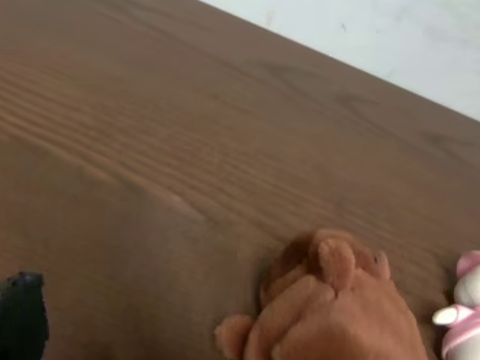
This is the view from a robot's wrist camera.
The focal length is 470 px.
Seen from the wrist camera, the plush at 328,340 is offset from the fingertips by 2.6 centimetres right.
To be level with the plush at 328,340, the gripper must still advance 5.7 centimetres.
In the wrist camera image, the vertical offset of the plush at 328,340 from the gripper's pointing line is 8.0 centimetres down.
